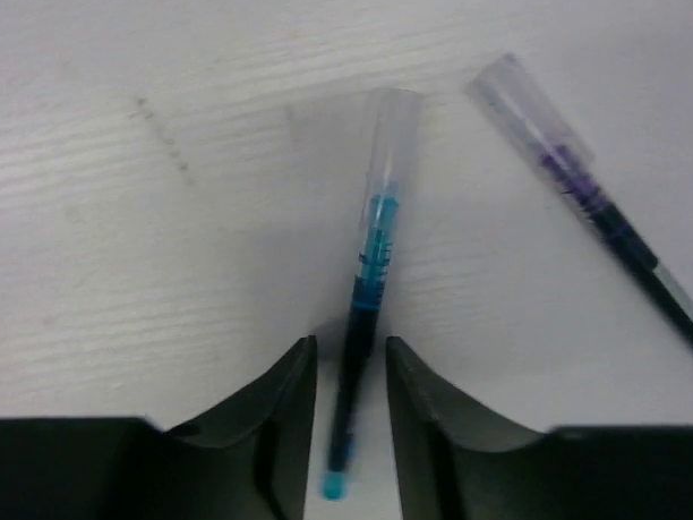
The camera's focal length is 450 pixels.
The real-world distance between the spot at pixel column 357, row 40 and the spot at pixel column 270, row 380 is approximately 3.7 inches.
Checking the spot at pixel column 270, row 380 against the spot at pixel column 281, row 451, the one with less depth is the spot at pixel column 281, row 451.
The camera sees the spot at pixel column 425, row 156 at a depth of 5.3 inches.
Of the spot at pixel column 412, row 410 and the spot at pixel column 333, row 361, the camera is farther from the spot at pixel column 333, row 361.
